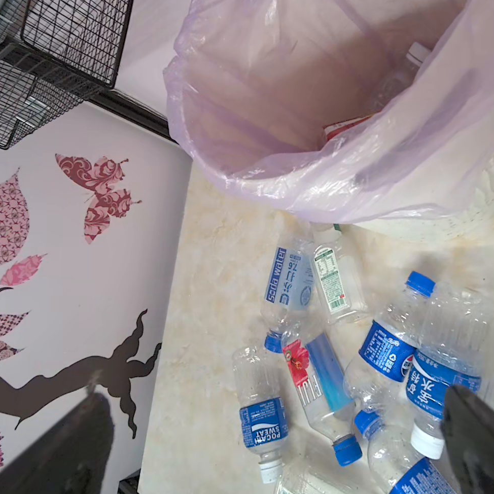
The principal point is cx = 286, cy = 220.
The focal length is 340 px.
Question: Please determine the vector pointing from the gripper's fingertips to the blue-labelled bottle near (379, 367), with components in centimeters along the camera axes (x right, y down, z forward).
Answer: 11.7, 11.2, 28.5

